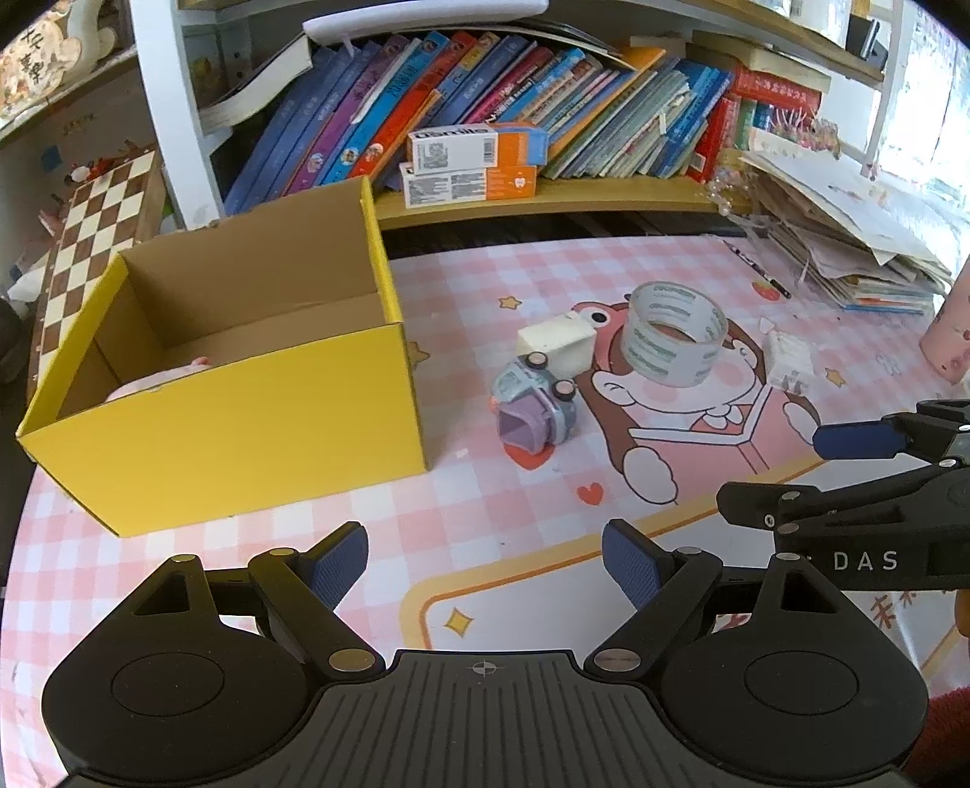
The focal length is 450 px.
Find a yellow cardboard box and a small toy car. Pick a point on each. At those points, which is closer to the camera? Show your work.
Yellow cardboard box: pixel (301, 408), depth ≈ 20.7 cm
Small toy car: pixel (533, 403), depth ≈ 27.1 cm
Compare the depths: 20.7 < 27.1
Answer: yellow cardboard box
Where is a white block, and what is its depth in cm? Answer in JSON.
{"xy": [564, 337], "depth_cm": 30.2}
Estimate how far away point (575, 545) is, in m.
0.248
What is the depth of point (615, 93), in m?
0.408
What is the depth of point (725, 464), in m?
0.283
